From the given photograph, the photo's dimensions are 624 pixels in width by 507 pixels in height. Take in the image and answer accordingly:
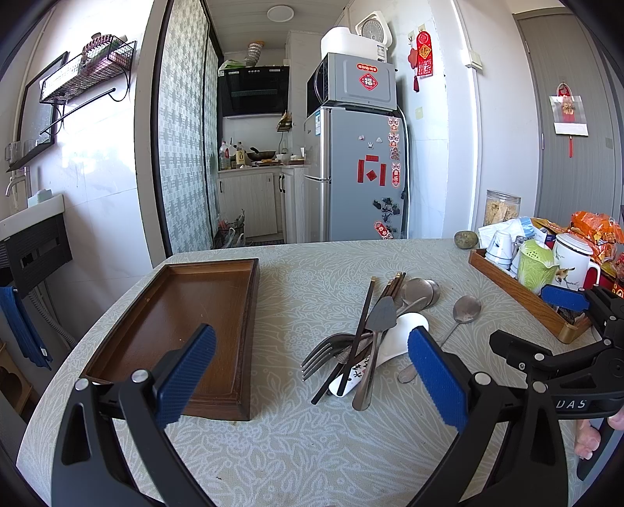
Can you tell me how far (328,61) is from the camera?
74.2cm

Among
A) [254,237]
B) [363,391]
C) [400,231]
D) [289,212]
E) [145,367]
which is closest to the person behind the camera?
[363,391]

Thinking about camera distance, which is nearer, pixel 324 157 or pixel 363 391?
pixel 363 391

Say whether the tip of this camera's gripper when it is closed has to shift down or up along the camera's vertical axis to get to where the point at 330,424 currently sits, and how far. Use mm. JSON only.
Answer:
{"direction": "down", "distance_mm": 97}

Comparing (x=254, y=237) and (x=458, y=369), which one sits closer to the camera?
(x=458, y=369)

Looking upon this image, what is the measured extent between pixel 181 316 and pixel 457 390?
30.9 cm

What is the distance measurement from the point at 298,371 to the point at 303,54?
261.7cm

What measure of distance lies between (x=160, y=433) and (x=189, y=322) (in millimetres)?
258

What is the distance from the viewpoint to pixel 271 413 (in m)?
0.167

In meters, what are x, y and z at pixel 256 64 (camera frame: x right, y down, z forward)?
(-0.589, -2.118, 1.936)

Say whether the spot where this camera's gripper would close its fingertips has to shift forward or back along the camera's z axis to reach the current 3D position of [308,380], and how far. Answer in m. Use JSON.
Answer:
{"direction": "forward", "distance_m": 0.071}

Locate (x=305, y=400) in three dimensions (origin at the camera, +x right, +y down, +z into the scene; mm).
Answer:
(-4, 123, 181)

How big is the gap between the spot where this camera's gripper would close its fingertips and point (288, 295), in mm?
220

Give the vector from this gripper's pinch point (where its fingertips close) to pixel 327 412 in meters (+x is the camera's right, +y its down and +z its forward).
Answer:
(0.014, 0.093, 0.038)

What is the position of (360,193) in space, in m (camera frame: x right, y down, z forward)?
(0.218, -0.280, 0.992)

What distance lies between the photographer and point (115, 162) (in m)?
0.532

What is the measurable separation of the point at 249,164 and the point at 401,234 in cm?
168.4

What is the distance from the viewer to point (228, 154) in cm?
206.0

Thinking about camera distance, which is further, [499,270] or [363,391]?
[499,270]

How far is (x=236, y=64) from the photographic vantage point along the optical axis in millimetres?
1734

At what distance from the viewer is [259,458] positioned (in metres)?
0.126

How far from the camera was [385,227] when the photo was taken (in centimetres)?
107.5

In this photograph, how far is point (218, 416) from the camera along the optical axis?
15.2 cm

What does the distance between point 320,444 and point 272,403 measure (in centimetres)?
5.7

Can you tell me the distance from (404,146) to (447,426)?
107.8cm

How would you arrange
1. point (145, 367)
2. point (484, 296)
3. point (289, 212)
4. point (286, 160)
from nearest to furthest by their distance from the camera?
point (145, 367)
point (484, 296)
point (289, 212)
point (286, 160)

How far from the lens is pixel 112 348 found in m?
0.193
